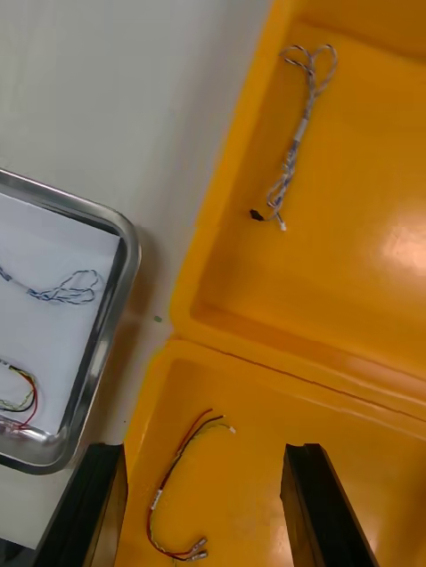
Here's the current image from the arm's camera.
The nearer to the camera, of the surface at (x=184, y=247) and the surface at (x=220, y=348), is the surface at (x=220, y=348).
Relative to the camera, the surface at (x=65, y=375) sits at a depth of 34 cm.
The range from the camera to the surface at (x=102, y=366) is 31 cm.
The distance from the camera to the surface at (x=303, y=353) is 29 cm.
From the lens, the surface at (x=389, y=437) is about 35 cm away.
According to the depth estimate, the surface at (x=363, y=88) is 31 cm from the camera.
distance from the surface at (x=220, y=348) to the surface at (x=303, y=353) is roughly 7 cm
